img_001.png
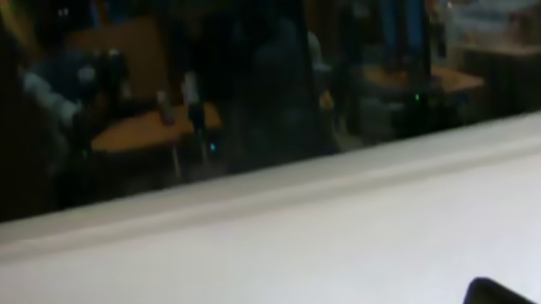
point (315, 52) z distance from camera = 614 mm.
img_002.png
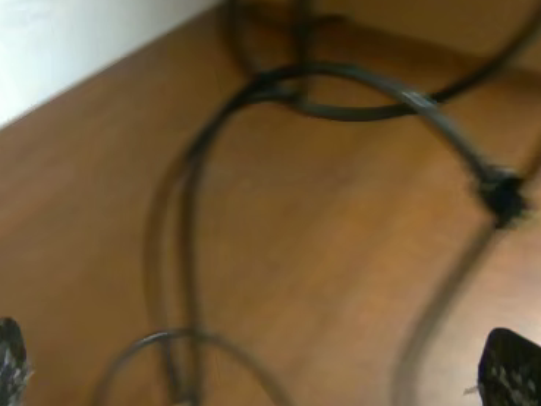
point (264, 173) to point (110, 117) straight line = 230 mm.
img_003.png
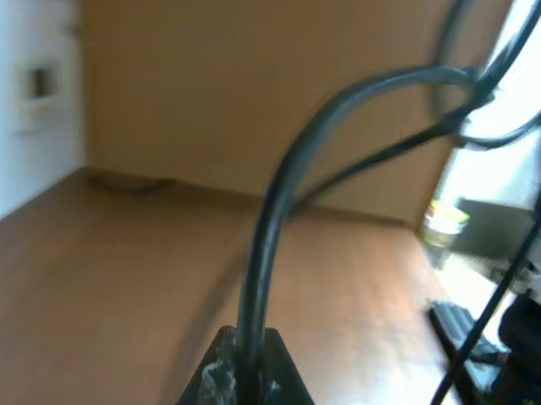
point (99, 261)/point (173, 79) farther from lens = Point (173, 79).
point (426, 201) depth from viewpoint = 937 mm.
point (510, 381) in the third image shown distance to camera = 434 mm.
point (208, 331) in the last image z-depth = 519 mm.
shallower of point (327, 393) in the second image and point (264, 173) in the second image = Point (327, 393) in the second image.
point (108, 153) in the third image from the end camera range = 644 mm.
